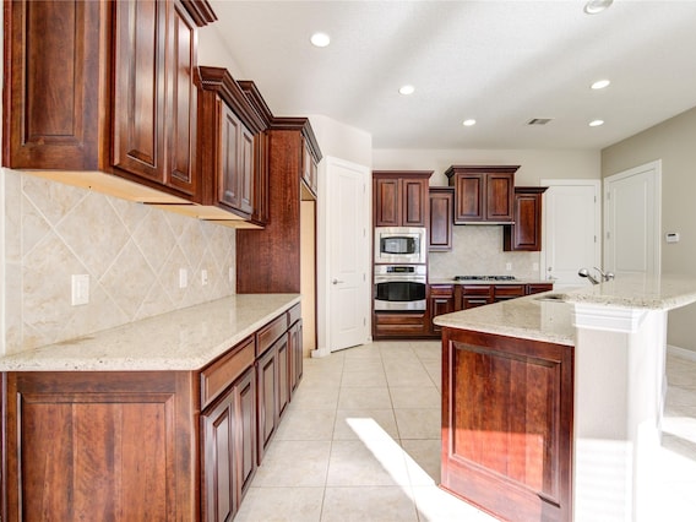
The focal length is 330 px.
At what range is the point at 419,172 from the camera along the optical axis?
463 cm

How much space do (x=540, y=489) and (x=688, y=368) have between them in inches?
140

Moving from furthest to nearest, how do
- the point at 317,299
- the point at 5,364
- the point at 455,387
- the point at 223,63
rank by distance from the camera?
1. the point at 317,299
2. the point at 223,63
3. the point at 455,387
4. the point at 5,364

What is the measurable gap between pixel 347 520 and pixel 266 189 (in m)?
2.34

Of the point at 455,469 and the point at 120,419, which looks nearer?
the point at 120,419

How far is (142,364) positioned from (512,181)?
5.11 m

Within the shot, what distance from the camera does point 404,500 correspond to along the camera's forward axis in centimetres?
165

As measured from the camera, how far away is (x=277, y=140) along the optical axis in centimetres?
289

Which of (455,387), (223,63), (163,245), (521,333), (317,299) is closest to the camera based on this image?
(521,333)

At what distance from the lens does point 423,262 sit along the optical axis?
461 centimetres

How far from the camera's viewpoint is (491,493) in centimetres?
152

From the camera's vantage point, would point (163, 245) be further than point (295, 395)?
No

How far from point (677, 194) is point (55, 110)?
5708 millimetres

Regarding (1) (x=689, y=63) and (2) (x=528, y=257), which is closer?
(1) (x=689, y=63)

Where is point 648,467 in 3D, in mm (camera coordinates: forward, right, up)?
(1213, 1143, -783)

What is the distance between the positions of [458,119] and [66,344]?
436 cm

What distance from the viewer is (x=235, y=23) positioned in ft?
8.12

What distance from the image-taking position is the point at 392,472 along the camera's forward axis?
1.87 metres

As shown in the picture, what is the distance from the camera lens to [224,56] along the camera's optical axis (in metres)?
2.75

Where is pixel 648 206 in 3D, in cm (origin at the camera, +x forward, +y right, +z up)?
(430, 406, 73)

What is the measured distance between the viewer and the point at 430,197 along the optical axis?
4.92m

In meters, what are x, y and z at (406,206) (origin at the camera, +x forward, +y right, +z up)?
(4.68, 0.84, 0.78)

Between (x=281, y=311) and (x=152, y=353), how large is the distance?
107cm
